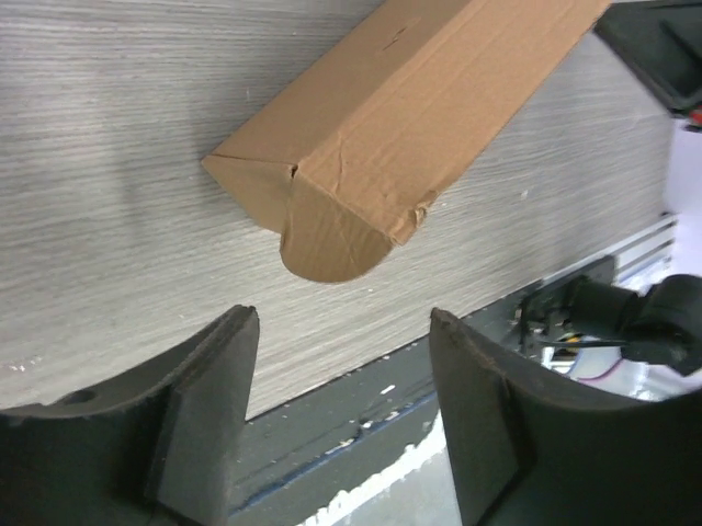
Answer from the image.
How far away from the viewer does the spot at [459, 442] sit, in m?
Maybe 0.113 meters.
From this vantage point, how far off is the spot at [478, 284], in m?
Around 0.393 meters.
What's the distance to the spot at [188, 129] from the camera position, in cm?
Around 21.6 centimeters.
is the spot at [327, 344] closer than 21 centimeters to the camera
Nope.
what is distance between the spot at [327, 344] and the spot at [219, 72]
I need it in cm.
The distance is about 18.3 centimeters.
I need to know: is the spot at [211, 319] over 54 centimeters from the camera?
Nope.
